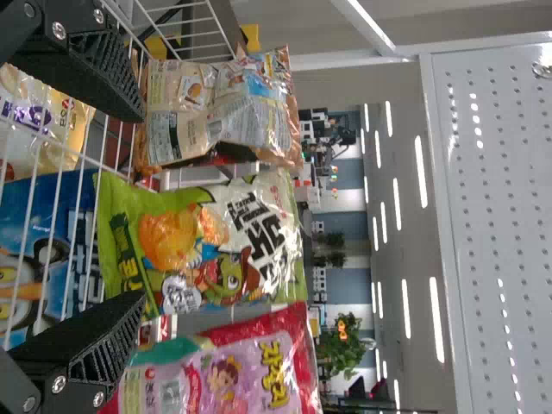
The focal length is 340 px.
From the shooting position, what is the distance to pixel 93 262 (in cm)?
38.3

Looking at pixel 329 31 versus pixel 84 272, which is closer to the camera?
pixel 84 272

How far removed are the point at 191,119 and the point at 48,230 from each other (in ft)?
0.645

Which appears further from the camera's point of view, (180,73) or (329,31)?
(329,31)

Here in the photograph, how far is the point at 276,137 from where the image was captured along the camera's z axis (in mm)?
394

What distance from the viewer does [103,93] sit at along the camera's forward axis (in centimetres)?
13.1

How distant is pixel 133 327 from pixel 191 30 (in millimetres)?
1127

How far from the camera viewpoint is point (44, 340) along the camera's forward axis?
0.116m

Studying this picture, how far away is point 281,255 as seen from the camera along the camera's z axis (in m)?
0.391

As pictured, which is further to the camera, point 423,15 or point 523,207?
point 423,15

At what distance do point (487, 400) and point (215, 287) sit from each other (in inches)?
11.44

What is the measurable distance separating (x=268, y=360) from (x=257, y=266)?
100mm

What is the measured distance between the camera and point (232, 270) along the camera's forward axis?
0.352 meters

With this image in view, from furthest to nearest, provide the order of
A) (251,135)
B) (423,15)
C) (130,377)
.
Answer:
(423,15), (251,135), (130,377)

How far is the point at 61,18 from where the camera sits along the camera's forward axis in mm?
100

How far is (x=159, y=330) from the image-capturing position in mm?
412

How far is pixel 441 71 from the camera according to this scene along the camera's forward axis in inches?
16.48

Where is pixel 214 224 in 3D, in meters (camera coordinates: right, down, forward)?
(-0.069, 0.021, 0.361)

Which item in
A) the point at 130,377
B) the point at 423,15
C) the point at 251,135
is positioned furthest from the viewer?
the point at 423,15

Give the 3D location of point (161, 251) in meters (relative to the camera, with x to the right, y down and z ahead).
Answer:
(-0.112, 0.044, 0.321)

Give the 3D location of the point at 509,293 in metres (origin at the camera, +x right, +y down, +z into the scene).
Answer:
(0.239, 0.093, 0.350)

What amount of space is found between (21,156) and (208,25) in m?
0.974

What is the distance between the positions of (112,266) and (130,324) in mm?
204
